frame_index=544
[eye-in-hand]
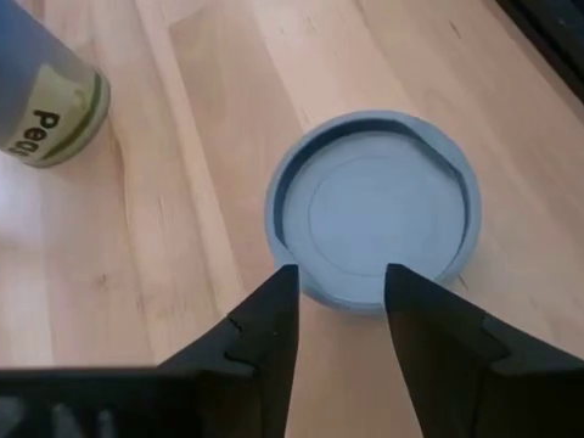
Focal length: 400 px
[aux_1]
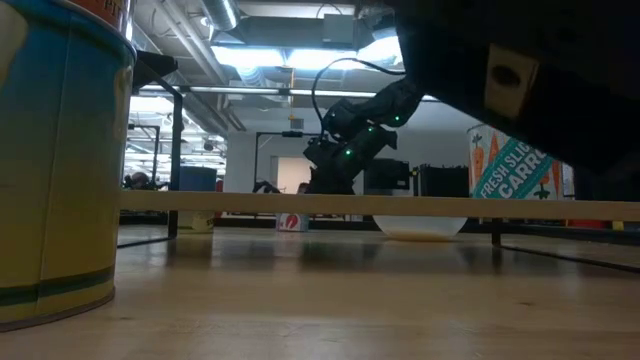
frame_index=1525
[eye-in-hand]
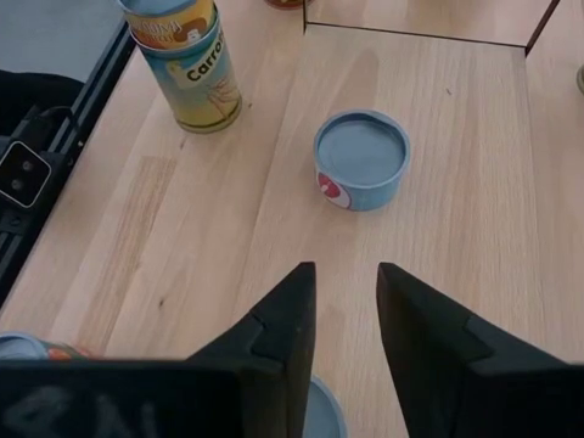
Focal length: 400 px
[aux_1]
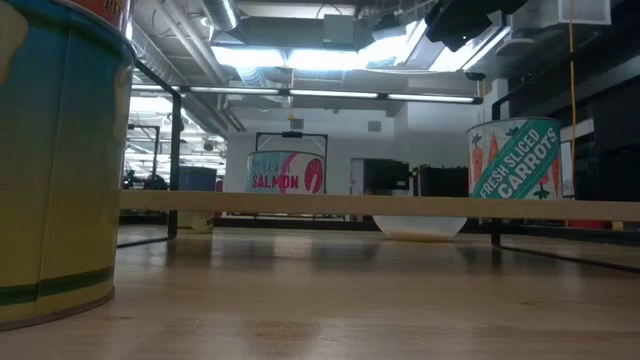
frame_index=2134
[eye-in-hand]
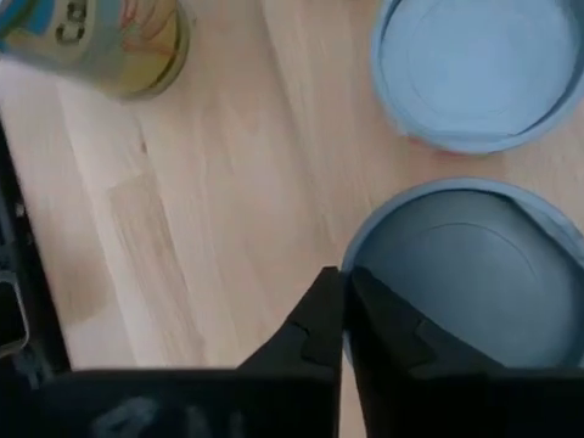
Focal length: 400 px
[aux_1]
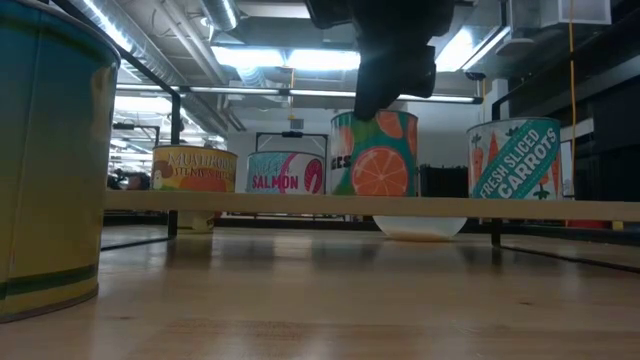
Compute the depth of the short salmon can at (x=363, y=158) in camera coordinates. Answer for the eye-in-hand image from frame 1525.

around 269 mm

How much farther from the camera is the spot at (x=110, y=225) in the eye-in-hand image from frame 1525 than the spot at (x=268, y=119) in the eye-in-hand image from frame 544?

153 mm

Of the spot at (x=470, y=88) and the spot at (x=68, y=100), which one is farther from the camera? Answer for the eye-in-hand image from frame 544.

the spot at (x=68, y=100)

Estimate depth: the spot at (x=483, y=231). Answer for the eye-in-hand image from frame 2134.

around 106 mm

